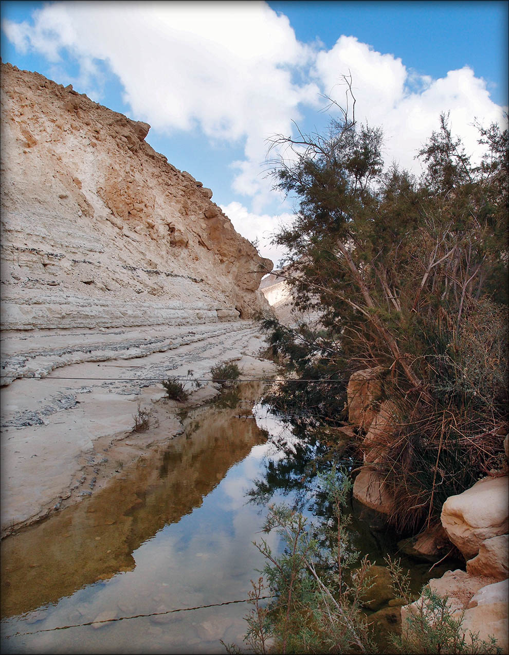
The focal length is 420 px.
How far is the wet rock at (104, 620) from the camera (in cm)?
301.0
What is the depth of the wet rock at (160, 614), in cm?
303.3
